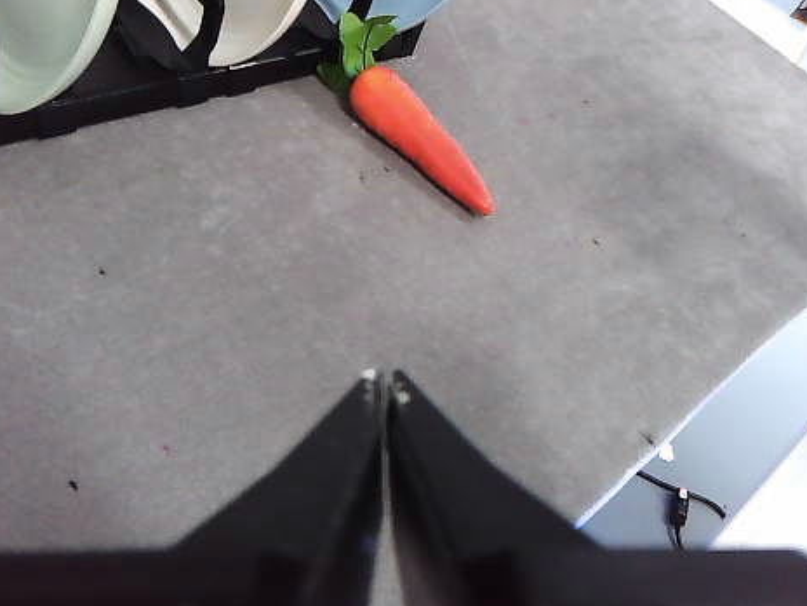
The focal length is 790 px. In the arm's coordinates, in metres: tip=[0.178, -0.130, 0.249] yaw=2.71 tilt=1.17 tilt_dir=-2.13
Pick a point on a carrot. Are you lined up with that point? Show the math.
Carrot: at (385, 105)
Where the gripper would land if lowered straight down: below the picture
Error right in the picture ≈ 0.062 m
Error up in the picture ≈ 0.394 m
Picture right, in the arm's axes = (cos(yaw), sin(yaw)) = (cos(2.71), sin(2.71)) = (-0.908, 0.418)
Picture up, in the arm's axes = (-sin(yaw), cos(yaw)) = (-0.418, -0.908)
Move = error right × picture right + error up × picture up = 0.062 × (-0.908, 0.418) + 0.394 × (-0.418, -0.908) = (-0.221, -0.332) m
Target = tip + move = (0.178, -0.130) + (-0.221, -0.332) = (-0.043, -0.462) m
Distance to move = √((-0.221)² + (-0.332)²) = 0.399 m
Lined up (within 0.02 m)? 0.399 ≥ 0.02, so no
